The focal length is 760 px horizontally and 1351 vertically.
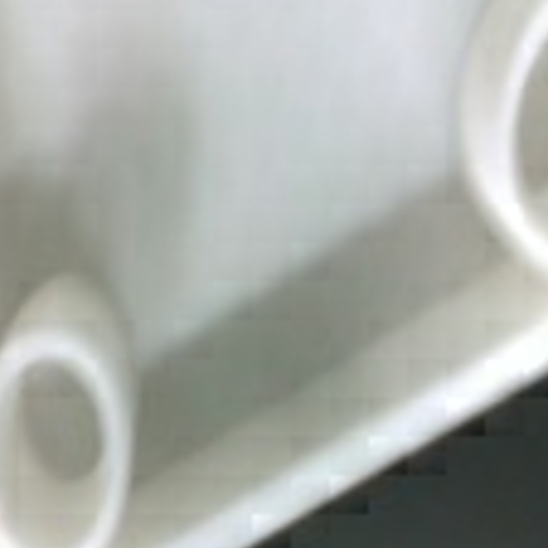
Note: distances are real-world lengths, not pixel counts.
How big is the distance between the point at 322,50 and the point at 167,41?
3.7 cm

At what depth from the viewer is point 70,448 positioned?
190 millimetres

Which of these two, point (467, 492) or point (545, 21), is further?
point (467, 492)

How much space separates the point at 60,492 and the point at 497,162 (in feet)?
0.37

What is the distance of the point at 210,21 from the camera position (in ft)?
0.60

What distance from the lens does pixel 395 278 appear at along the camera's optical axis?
0.641 ft

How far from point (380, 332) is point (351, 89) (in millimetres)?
35

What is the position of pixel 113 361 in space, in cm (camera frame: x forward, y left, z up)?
(17.5, 3.7, -1.1)

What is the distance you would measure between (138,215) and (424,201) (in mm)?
71

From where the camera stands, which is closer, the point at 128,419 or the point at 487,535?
the point at 128,419

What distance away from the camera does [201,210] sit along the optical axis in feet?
0.62

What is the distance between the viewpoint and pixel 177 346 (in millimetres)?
191

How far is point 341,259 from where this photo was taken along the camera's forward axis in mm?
193

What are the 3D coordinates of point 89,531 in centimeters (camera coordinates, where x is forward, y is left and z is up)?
(17.8, 4.4, -3.4)

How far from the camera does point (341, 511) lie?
0.20m

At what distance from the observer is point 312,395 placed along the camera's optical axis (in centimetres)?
19.5

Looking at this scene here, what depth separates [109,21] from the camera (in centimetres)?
17.9

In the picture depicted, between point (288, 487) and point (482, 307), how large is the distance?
0.06 m

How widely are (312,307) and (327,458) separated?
22 mm

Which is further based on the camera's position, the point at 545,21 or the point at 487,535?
the point at 487,535

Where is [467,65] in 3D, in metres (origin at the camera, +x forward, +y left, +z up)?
(0.190, -0.046, 0.028)
